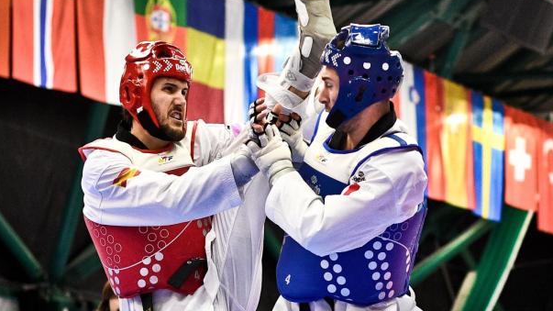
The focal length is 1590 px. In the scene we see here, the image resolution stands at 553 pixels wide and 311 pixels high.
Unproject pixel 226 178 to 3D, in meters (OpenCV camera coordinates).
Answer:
(-0.20, 0.09, 6.52)

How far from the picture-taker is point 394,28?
21858 millimetres

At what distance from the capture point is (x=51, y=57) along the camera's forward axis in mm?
13872

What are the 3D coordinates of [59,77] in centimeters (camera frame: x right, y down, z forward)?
(-190, -68, 1388)

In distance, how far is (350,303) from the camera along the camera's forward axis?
21.5 feet

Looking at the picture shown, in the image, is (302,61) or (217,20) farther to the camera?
(217,20)

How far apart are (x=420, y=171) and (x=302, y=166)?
2.45 feet

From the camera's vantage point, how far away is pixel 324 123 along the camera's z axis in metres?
7.37

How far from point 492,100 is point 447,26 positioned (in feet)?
5.06

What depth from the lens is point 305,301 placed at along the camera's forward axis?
21.8 ft

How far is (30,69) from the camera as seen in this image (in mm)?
13575

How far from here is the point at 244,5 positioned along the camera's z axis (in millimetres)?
17529

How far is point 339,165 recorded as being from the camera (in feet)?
21.9

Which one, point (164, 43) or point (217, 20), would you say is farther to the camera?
point (217, 20)

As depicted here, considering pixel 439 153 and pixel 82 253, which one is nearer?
pixel 82 253

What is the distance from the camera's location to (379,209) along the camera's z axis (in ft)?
20.4

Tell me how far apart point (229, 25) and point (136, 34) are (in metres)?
2.13

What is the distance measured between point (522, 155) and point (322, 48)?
16.2 m

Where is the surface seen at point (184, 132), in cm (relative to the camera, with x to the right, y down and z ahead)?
(-43, -11, 744)

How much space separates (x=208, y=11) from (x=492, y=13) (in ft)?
12.8

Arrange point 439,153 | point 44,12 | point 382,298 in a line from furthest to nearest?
point 439,153
point 44,12
point 382,298

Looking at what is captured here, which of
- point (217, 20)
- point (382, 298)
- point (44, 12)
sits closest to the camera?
point (382, 298)

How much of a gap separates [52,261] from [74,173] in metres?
0.97
